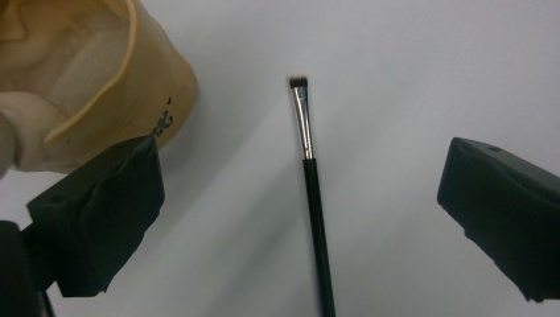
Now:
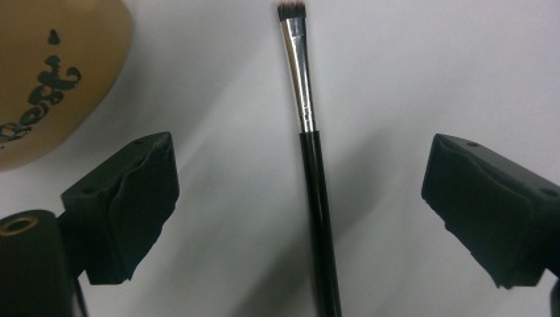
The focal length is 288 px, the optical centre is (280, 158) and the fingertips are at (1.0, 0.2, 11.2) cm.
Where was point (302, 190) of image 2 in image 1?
[305, 200]
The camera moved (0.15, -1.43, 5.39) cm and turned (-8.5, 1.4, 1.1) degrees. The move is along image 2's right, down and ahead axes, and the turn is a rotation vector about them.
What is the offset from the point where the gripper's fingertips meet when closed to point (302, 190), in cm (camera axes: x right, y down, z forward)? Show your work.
Same point in image 1: (305, 200)
Lens distortion: small
With the camera's turn undone = (305, 200) rotated by (8.5, -1.4, -1.1) degrees = (298, 157)
Disparity in y = 157 - 190 = -33 px
Pixels from centre = 157 - 158 = -1 px
Depth = (focal length × move down - pixels from centre × move ahead) / disparity = (288 × (-1.43) - (-1) × 5.39) / (-33) = (-411.84 - (-5.39)) / (-33) = -406.45 / (-33) = 12.3 cm
Right of the camera = (x - centre x) × depth / focal length = (302 - 280) × 12.3 / 288 = 0.9 cm
Down from the camera = (y - centre y) × depth / focal length = (190 - 158) × 12.3 / 288 = 1.4 cm
From the fingertips = (right, down, depth) - fingertips = (0.9, 1.4, 12.3) - (1.0, 0.2, 11.2) = (-0.1, 1.2, 1.1) cm
Between the fingers? maybe
